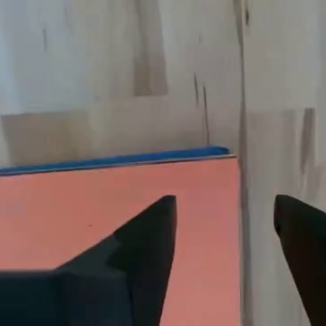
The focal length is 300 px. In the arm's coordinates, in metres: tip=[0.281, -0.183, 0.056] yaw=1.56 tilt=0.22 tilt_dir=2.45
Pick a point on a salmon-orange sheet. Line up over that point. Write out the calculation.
Salmon-orange sheet: pixel (47, 217)
Going straight down, the gripper lands at: (204, 176)
Offset right in the picture ≈ -0.087 m
Offset up in the picture ≈ -0.020 m
Picture right, in the arm's axes = (cos(yaw), sin(yaw)) = (cos(1.56), sin(1.56)) = (0.011, 1.000)
Picture up, in the arm's axes = (-sin(yaw), cos(yaw)) = (-1.000, 0.011)
Move = offset right * picture right + offset up * picture up = -0.087 * (0.011, 1.000) + (-0.020) * (-1.000, 0.011) = (0.019, -0.087) m
Target = tip + move = (0.281, -0.183) + (0.019, -0.087) = (0.300, -0.270) m
Distance to move = sqrt(0.019^2 + (-0.087)^2) = 0.089 m
Already lined up (within 0.02 m)? 0.089 >= 0.02, so no
